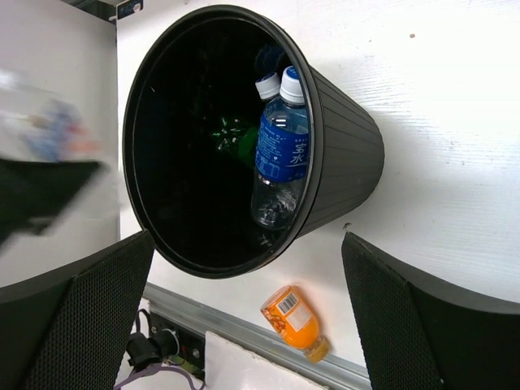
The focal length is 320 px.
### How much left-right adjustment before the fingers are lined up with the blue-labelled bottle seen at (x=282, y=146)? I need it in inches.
right 1.1 inches

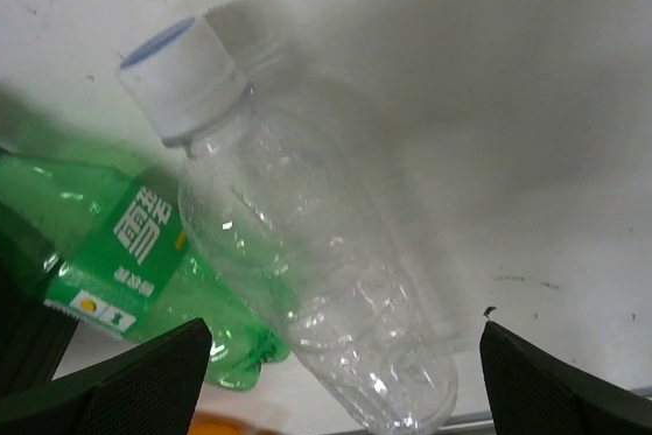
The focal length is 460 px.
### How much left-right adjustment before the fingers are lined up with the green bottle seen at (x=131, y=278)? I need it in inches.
left 3.2 inches

